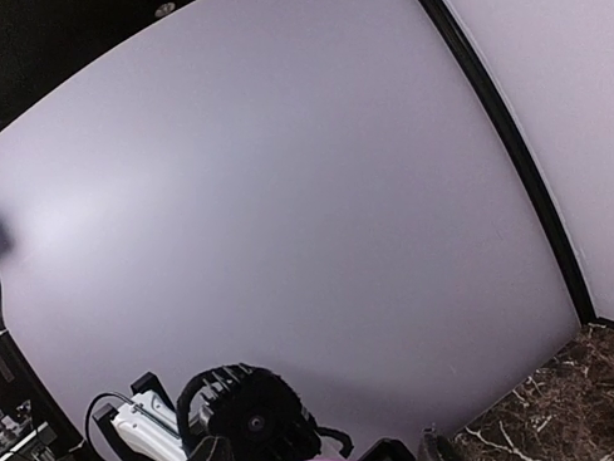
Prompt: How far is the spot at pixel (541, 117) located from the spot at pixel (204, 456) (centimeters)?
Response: 76.7 centimeters

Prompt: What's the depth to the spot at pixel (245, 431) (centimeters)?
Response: 16.0 centimeters

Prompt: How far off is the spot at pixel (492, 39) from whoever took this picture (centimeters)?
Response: 66.6 centimeters

